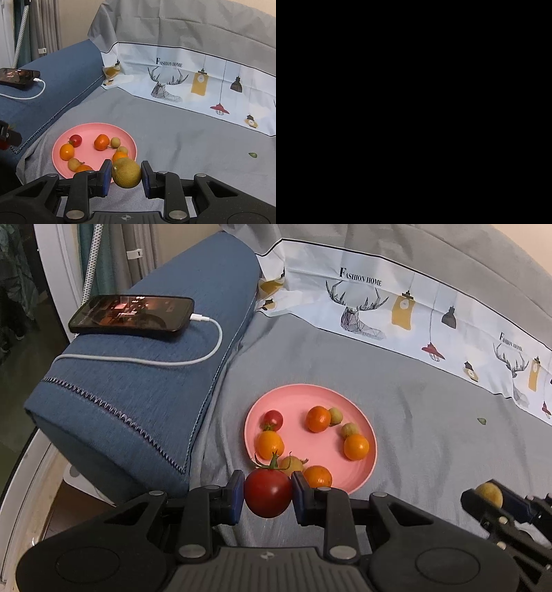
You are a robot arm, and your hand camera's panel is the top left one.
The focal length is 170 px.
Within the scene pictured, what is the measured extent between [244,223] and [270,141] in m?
0.62

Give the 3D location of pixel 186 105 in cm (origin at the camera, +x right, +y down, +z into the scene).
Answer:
(18.2, -2.6, 63.2)

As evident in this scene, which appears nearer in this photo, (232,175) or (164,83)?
(232,175)

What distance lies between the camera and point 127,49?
0.74 metres

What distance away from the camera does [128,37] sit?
2.361 ft

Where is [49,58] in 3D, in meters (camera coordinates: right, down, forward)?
(-0.300, -0.188, 0.525)

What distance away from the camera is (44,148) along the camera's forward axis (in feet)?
1.22

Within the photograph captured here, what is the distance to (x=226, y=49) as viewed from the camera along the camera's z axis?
0.64 metres

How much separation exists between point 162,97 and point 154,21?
0.34 m

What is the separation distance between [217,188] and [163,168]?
32.4 centimetres

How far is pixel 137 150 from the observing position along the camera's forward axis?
43.6 centimetres

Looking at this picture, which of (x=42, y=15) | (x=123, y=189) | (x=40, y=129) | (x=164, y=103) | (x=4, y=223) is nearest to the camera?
(x=4, y=223)

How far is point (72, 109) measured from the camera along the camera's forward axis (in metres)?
0.51

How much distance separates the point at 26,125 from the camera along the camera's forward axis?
14.07 inches

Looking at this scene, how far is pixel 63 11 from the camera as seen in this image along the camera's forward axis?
94.8cm

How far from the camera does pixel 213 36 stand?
63.4cm

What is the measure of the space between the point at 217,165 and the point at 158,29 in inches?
22.82

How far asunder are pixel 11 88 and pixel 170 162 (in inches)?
17.20

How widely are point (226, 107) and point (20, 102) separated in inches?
27.16

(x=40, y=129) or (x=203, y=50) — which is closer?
(x=40, y=129)

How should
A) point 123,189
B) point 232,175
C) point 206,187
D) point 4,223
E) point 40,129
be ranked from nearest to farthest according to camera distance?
point 4,223, point 206,187, point 123,189, point 232,175, point 40,129

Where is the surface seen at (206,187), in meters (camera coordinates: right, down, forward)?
(0.035, 0.037, 0.076)

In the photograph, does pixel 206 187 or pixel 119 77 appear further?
pixel 119 77
